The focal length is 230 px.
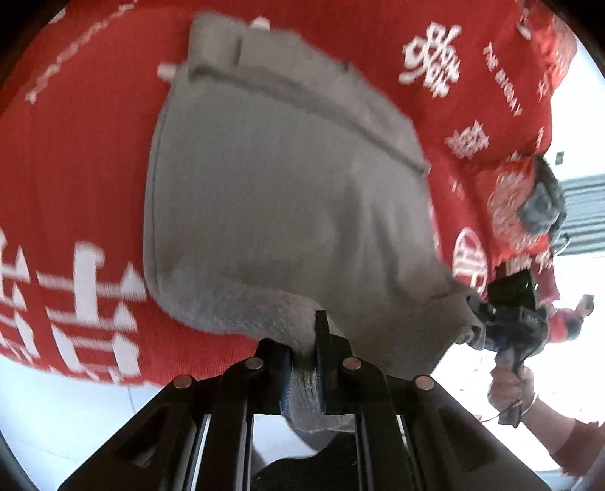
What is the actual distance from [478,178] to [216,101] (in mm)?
911

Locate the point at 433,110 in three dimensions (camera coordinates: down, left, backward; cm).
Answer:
(-38.5, -33.7, -45.1)

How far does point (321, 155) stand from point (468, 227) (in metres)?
0.595

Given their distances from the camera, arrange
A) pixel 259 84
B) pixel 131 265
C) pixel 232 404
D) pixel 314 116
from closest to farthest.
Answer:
pixel 232 404, pixel 131 265, pixel 259 84, pixel 314 116

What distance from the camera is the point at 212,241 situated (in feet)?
0.535

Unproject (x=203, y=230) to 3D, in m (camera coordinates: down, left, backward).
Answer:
(-0.020, 0.074, -0.160)

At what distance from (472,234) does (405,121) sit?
1.397ft

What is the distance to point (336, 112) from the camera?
0.257 meters

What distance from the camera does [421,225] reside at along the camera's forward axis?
13.17 inches

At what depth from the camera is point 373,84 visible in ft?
1.297

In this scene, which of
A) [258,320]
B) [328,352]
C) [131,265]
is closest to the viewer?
[328,352]

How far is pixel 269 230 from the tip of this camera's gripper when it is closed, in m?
0.089

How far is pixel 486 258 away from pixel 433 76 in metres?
0.661

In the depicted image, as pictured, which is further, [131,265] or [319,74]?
[319,74]

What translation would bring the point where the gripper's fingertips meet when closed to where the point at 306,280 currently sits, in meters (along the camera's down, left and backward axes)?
(-0.015, -0.002, -0.073)

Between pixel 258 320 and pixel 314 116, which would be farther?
pixel 314 116

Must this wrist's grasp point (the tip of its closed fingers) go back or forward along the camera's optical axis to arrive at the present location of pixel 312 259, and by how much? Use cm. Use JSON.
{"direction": "forward", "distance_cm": 8.0}

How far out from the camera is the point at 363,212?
0.252 meters

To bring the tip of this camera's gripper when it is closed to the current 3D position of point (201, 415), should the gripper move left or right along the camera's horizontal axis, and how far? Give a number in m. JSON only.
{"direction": "left", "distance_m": 0.035}

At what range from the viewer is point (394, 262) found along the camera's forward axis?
269 millimetres

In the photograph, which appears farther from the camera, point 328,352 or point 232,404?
point 328,352

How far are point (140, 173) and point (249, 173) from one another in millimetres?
92

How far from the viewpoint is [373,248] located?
0.838 ft

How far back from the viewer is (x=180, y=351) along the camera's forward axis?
15.2 cm

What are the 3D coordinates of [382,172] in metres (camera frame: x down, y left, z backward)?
(-0.116, -0.105, -0.289)

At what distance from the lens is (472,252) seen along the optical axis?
57.2cm

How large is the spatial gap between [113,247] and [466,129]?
2.737ft
